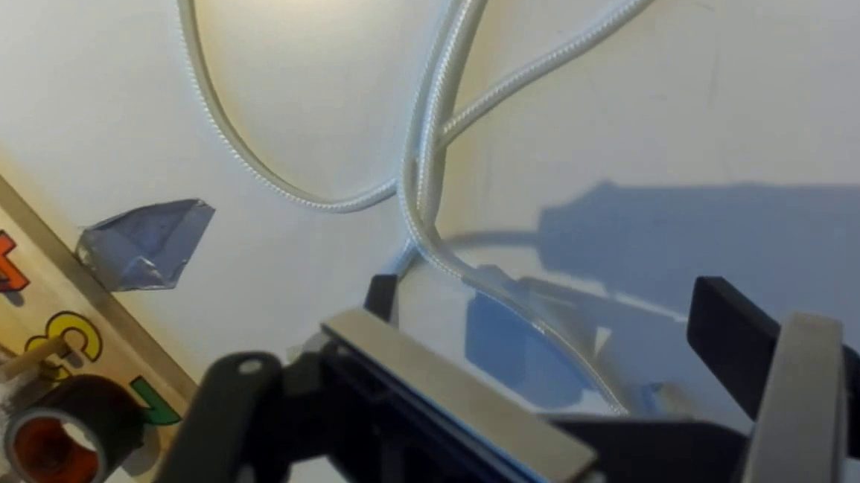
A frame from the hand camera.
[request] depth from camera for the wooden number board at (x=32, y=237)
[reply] 23.8 centimetres
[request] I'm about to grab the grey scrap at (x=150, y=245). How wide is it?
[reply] 3.9 centimetres
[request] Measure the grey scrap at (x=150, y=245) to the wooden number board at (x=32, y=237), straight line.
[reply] 4.8 centimetres
